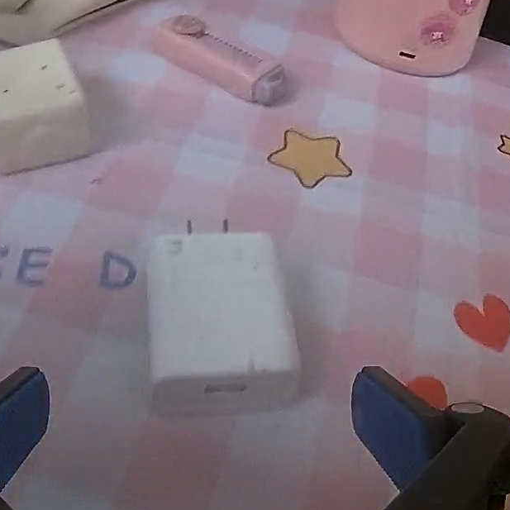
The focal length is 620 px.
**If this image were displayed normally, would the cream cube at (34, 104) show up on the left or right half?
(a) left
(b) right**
a

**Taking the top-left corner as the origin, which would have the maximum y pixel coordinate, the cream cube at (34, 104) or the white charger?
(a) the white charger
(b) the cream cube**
a

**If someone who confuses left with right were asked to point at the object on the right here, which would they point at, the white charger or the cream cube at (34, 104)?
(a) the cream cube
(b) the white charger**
a

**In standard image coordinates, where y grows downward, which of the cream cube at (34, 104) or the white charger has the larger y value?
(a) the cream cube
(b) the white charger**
b

